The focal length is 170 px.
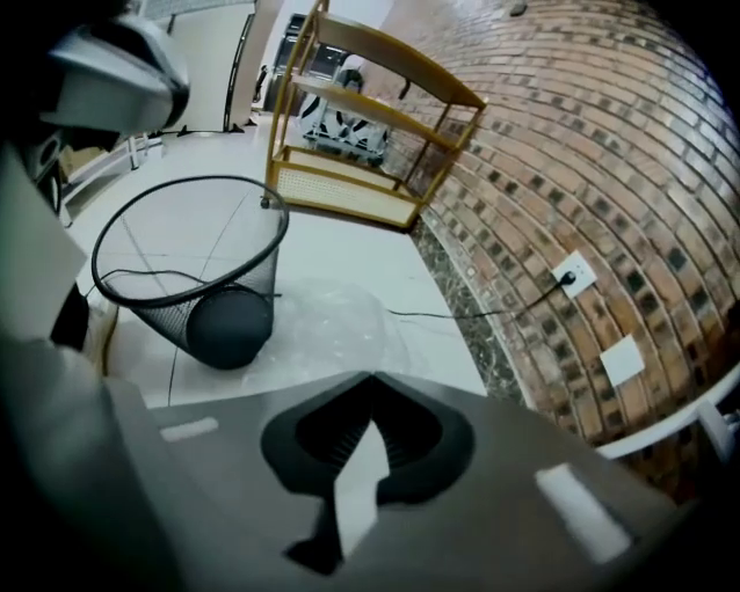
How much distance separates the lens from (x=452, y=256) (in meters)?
0.64

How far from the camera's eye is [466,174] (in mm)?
550

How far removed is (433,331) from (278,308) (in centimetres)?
44.8

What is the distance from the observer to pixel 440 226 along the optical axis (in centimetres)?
69.5

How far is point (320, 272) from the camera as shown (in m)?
0.50

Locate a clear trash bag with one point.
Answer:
(331, 324)

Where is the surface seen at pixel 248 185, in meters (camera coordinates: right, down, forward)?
(-0.183, -0.163, 0.205)

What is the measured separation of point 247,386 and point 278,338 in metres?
0.12

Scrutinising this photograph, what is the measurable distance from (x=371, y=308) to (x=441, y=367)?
10.42 inches

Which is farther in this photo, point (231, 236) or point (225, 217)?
point (231, 236)

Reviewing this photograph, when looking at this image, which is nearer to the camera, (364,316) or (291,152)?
(364,316)

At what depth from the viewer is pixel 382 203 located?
67.2cm

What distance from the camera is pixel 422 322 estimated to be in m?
0.54

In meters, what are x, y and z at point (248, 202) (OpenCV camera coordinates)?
(-0.190, -0.145, 0.221)

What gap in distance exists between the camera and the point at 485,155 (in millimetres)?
463

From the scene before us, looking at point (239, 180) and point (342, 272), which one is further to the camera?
point (342, 272)

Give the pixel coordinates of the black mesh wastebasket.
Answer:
[147,302]

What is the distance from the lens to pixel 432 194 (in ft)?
2.30

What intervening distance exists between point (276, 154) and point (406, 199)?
54.3 centimetres
